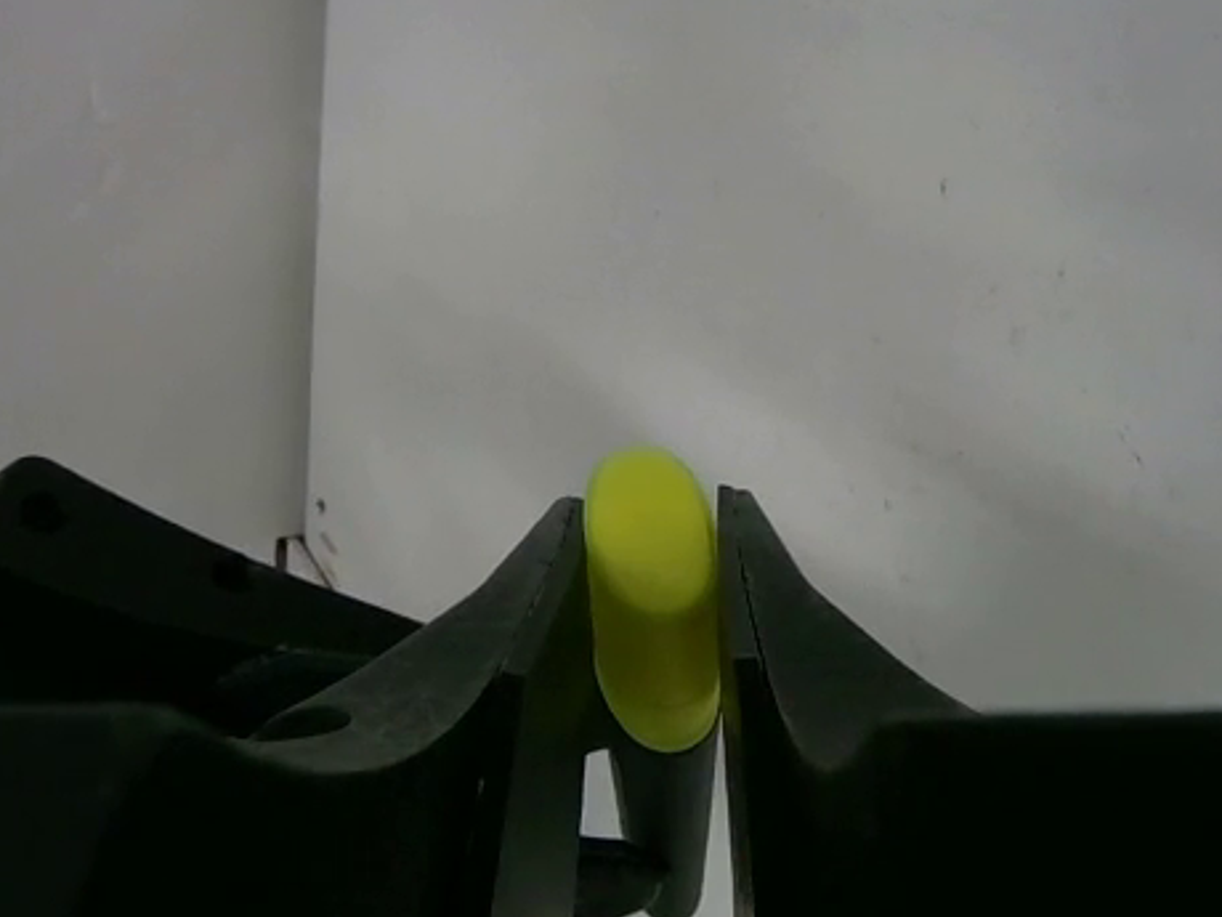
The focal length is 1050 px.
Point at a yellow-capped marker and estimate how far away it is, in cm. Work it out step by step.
Pixel: (649, 516)
Endpoints: (643, 449), (665, 751)
Size in pixels = √((665 - 643)² + (751 - 449)²) = 303 px
Actual size ≈ 3.8 cm
Distance = focal length · actual size / size in pixels = 1050 · 3.8 / 303 = 13.2 cm
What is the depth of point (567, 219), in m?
0.396
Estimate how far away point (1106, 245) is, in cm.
22.3
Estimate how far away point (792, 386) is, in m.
0.305
